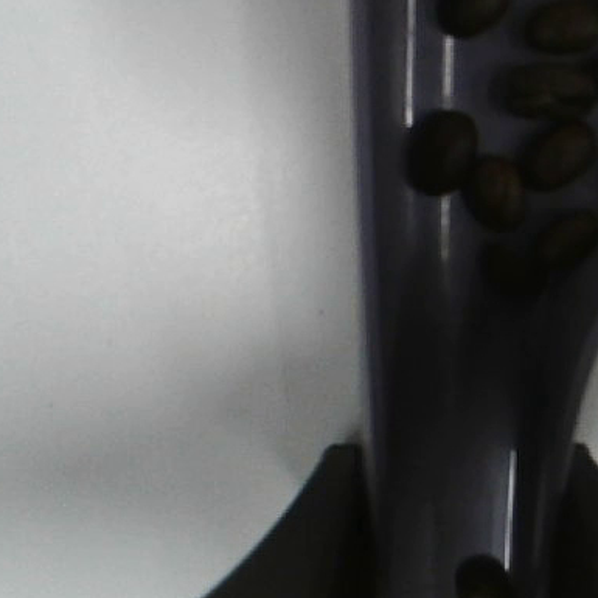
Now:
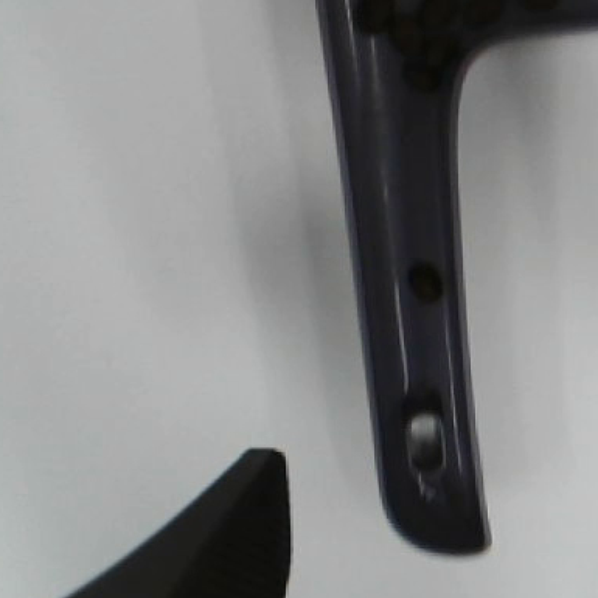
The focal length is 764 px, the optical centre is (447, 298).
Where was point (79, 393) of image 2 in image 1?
out of view
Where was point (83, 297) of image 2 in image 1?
out of view
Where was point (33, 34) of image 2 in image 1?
out of view
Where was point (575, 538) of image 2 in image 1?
out of view
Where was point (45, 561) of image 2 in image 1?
out of view
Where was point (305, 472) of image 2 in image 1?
out of view
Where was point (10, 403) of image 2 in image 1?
out of view
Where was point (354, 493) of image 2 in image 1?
out of view
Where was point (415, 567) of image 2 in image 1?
out of view
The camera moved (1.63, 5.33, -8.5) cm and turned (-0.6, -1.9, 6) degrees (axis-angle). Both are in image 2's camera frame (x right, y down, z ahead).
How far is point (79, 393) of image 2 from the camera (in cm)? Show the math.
Same point in image 1: out of view, so can't triangulate
Depth by eye: about 21.7 cm
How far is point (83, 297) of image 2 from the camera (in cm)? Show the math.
Same point in image 1: out of view, so can't triangulate
Depth by eye: about 20.8 cm
